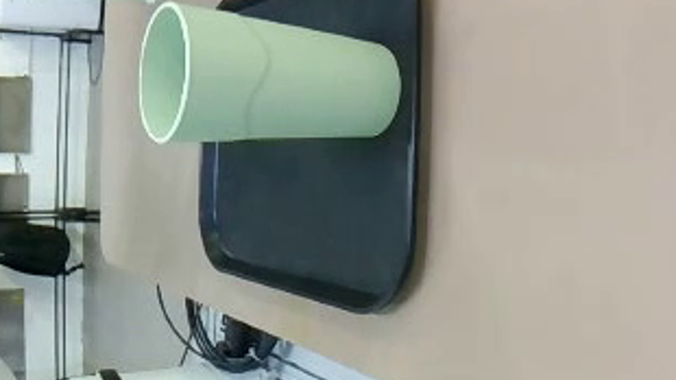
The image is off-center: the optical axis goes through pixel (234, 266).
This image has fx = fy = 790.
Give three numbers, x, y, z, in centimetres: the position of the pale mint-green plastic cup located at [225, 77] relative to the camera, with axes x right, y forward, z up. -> (-0.6, 44.8, 11.4)
